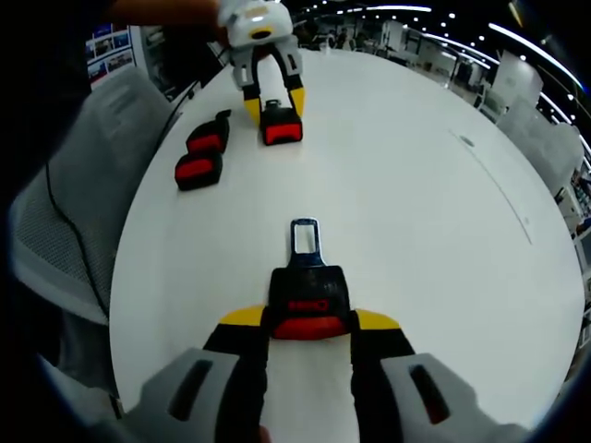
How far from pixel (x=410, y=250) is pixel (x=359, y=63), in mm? roughly 994 millimeters
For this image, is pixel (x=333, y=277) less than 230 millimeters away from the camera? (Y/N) Y
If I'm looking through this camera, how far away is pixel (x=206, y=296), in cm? roughly 13.2 centimeters
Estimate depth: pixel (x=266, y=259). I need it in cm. roughly 15.0 centimeters
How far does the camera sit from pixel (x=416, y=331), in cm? roughly 11.6 centimeters
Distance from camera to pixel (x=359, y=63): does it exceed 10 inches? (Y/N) Y
